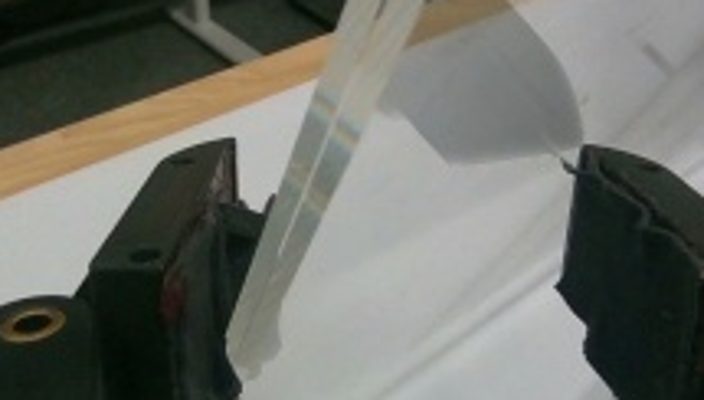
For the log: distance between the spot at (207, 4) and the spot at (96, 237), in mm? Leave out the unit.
1693
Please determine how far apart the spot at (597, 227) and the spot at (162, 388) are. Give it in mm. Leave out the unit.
60
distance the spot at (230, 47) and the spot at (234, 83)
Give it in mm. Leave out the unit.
1418
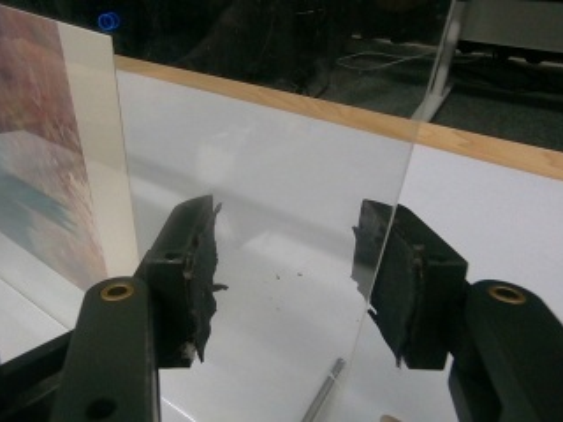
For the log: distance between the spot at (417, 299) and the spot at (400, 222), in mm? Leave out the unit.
19
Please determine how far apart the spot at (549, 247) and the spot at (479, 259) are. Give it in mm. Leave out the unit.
50
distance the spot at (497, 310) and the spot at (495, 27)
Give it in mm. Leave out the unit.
1741
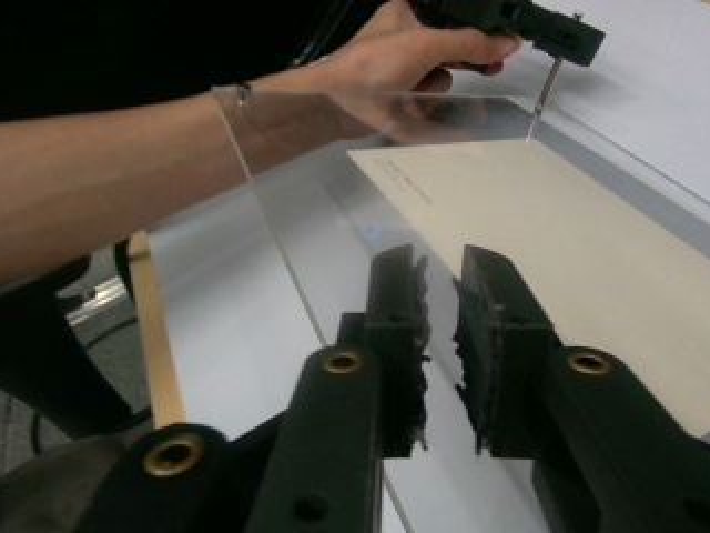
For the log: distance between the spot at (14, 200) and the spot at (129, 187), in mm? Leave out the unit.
53
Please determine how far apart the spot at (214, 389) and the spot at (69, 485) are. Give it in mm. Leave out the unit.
126
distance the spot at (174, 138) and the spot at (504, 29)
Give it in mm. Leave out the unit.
210
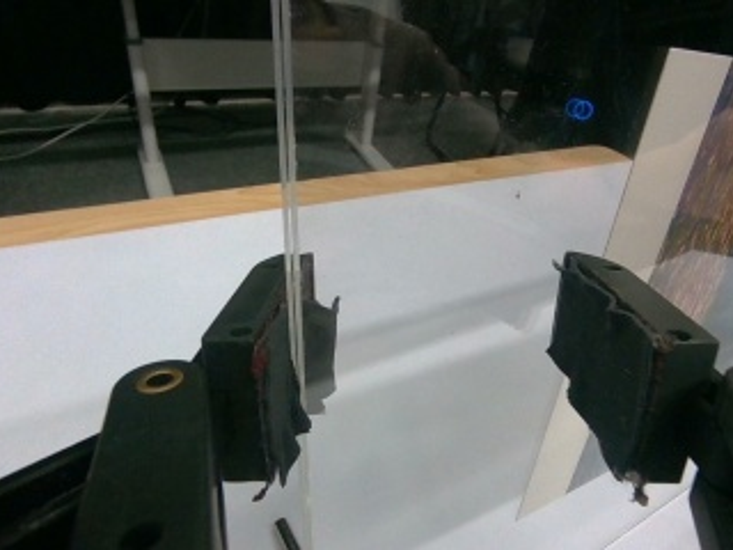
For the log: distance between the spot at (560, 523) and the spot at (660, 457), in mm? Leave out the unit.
167
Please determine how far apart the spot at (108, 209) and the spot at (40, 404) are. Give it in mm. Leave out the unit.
202
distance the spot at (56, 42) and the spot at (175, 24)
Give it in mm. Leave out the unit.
446
